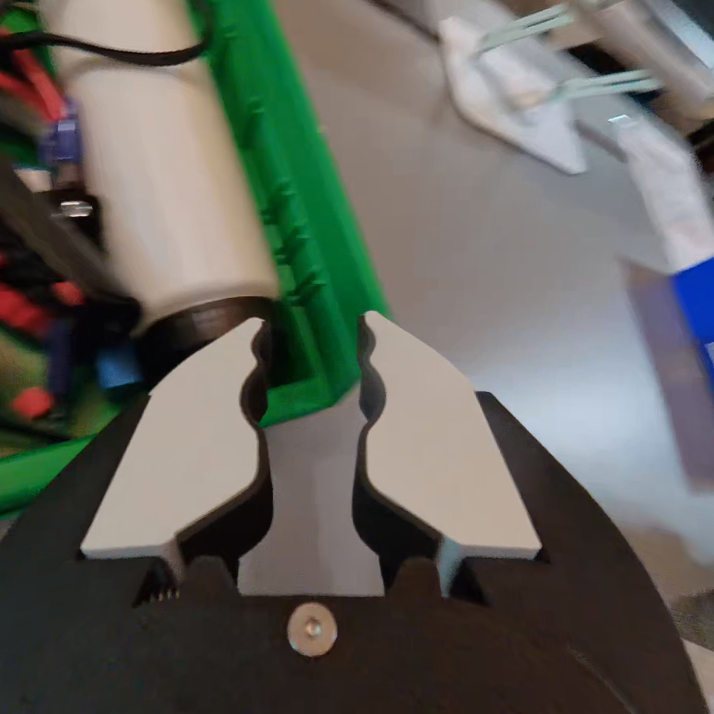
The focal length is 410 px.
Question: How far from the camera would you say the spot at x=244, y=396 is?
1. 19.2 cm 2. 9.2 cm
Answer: 2

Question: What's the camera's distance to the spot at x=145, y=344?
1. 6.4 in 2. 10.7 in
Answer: 1

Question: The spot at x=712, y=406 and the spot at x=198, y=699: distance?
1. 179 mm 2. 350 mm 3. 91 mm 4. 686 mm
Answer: 4

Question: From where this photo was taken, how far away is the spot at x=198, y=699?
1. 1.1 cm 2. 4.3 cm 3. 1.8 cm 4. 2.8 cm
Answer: 2

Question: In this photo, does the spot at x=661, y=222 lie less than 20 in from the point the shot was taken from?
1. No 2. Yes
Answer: 1

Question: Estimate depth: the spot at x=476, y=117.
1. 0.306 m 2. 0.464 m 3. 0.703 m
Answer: 2

